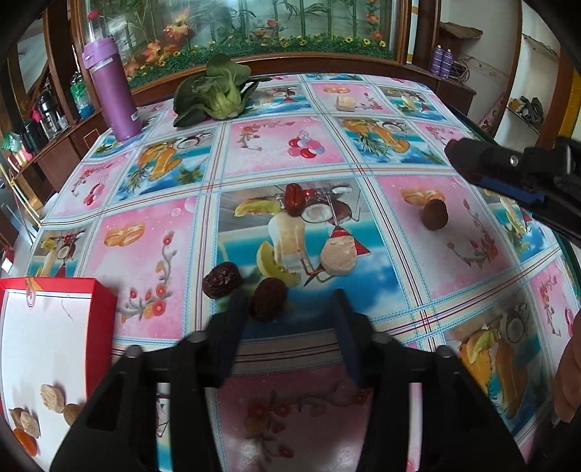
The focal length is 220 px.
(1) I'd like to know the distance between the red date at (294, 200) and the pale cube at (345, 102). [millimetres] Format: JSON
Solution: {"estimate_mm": 230}
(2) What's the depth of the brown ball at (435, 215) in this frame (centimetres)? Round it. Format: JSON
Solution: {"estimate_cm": 15}
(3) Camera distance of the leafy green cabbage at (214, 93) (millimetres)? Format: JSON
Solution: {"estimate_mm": 247}
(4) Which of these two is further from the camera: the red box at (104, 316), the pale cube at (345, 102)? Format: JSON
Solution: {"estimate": "pale cube"}
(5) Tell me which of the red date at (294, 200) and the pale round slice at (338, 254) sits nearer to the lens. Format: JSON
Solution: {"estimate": "pale round slice"}
